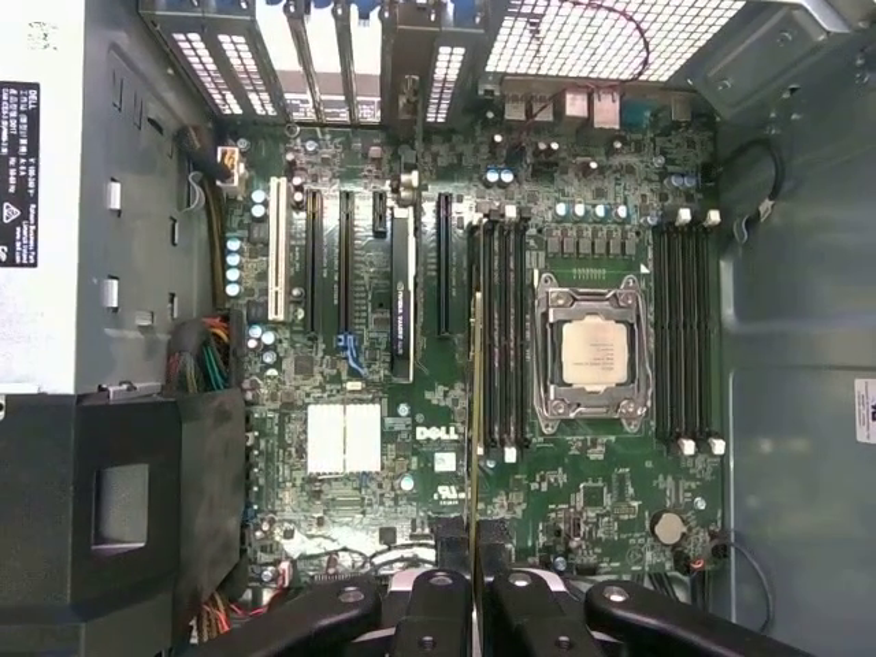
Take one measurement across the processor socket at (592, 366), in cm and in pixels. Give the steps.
Physical span ≈ 8.3 cm
Edges: (592, 289), (592, 418)
Apparent span = 418 - 289 = 129 px
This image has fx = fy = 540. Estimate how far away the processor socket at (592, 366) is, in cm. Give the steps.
Depth = focal length × physical span / apparent span = 540 × 8.3 / 129 = 34.7 cm
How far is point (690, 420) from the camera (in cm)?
35.4
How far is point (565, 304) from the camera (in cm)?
35.1
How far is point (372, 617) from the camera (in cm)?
10.6
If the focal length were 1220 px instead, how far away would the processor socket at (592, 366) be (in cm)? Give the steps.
Depth = focal length × physical span / apparent span = 1220 × 8.3 / 129 = 78.5 cm
